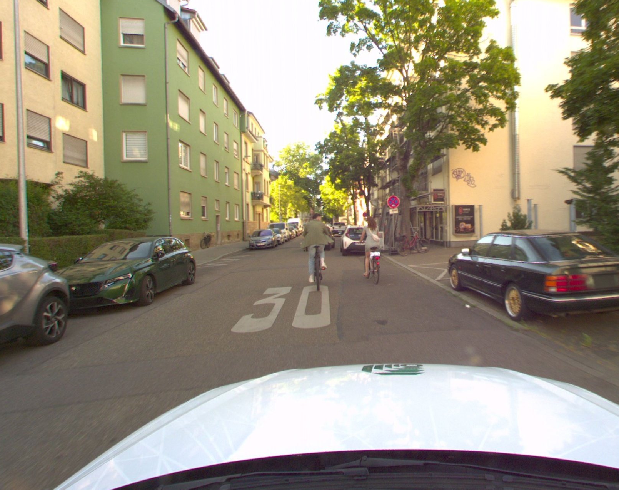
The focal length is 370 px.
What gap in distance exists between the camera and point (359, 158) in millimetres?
28363

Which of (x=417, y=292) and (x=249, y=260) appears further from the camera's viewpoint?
(x=249, y=260)

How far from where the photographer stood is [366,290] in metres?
8.77

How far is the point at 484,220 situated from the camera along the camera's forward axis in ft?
62.5

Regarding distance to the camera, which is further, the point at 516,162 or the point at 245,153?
the point at 245,153

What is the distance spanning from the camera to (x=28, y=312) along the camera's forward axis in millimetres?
5934

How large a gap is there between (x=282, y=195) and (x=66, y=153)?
2245 inches

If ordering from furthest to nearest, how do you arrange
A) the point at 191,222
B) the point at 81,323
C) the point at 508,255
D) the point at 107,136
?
the point at 191,222 → the point at 107,136 → the point at 81,323 → the point at 508,255

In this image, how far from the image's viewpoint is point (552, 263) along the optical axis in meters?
4.61

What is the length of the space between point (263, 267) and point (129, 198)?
6.98 m

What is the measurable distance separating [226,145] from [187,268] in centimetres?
2325

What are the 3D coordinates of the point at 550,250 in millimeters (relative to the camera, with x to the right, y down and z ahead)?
(3615, 110, 5001)

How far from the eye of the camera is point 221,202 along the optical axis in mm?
31440

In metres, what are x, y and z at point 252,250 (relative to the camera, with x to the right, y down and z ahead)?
(-3.46, 0.32, 25.98)

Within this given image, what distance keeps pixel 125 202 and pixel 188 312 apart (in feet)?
36.6

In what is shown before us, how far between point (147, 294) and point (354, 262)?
27.0 feet

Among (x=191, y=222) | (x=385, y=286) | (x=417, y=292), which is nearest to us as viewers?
(x=417, y=292)

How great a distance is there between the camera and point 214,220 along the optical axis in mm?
30294

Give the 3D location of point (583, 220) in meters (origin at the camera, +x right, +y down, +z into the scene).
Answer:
(7.32, -0.61, 8.70)

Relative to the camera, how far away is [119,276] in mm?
8378

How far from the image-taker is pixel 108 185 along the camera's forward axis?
56.2ft

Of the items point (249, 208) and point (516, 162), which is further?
point (249, 208)

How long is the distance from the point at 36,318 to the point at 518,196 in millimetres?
19839
